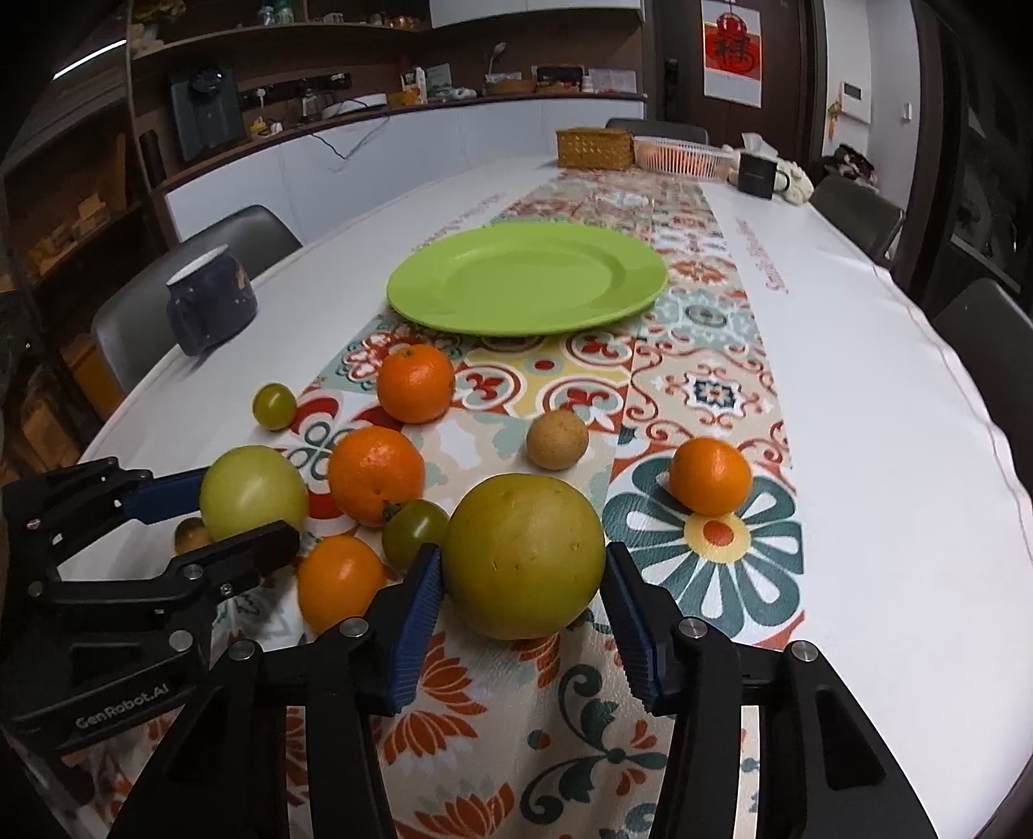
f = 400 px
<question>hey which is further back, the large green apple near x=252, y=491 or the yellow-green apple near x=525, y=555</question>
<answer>the large green apple</answer>
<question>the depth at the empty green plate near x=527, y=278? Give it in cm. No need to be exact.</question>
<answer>about 30 centimeters</answer>
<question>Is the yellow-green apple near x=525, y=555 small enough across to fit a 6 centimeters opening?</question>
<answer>yes</answer>
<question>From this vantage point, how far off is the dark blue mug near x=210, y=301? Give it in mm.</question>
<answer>about 268 millimeters</answer>
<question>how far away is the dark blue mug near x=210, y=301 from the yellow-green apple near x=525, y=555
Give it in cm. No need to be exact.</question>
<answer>about 37 centimeters</answer>
